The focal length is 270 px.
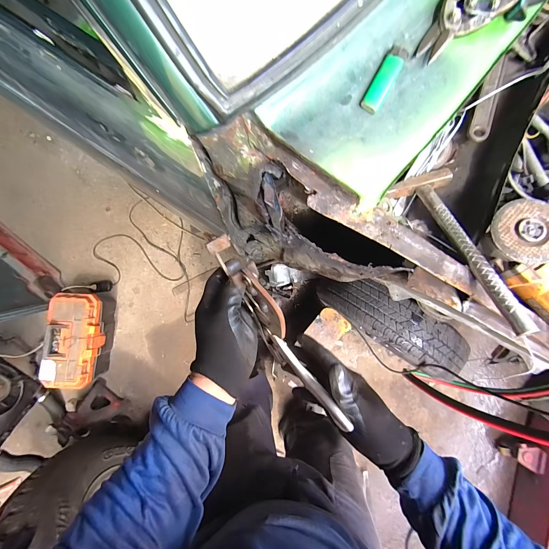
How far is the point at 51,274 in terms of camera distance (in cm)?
132.0

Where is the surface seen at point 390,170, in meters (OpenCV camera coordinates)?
(0.156, -0.140, 0.356)

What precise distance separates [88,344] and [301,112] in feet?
4.087

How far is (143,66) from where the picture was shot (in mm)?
283

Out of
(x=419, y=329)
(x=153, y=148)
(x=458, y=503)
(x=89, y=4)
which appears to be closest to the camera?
(x=89, y=4)

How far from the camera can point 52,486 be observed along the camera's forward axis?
0.782 meters

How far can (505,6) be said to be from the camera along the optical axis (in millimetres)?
318

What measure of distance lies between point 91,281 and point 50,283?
6.48 inches

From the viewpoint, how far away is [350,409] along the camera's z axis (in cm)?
30.6

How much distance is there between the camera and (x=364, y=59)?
32.5 centimetres

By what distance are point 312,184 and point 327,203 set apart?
3.3cm

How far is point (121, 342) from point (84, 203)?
0.764 metres

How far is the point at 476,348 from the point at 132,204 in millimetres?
1977

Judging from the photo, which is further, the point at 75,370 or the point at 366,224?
the point at 75,370

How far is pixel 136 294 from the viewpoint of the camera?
134.3cm

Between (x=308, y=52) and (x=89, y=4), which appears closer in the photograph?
(x=89, y=4)

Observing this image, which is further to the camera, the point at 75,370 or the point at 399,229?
the point at 75,370

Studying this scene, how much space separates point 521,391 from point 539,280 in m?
0.927

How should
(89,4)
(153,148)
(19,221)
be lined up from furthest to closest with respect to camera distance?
(19,221)
(153,148)
(89,4)

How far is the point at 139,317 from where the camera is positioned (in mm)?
1330

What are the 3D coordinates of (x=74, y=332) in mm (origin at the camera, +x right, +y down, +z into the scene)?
(-847, 245, 1123)

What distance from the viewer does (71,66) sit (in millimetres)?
343

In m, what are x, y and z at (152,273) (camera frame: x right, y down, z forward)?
(-0.626, -0.003, 1.358)
